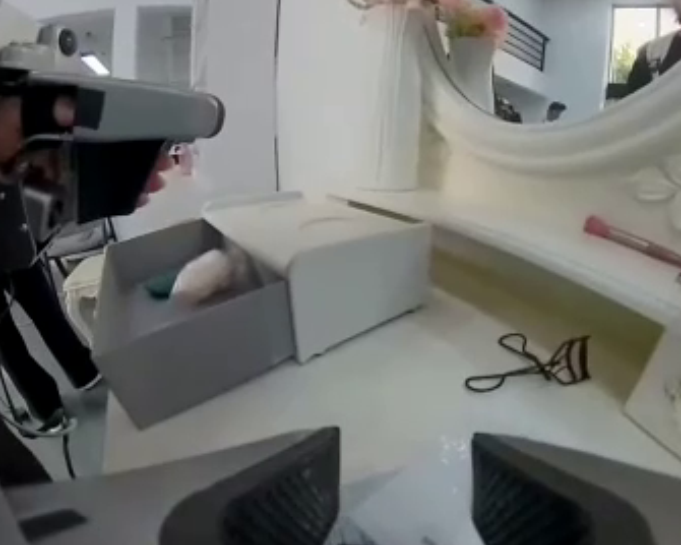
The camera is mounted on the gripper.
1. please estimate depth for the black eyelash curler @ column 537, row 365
18.8 cm
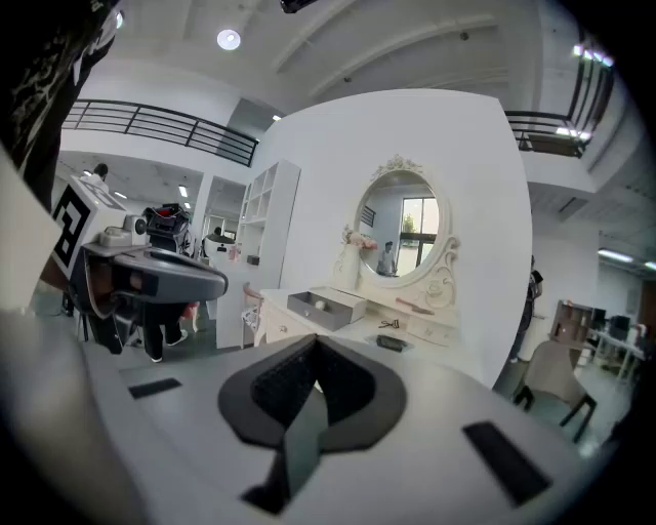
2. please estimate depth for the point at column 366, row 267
82.6 cm
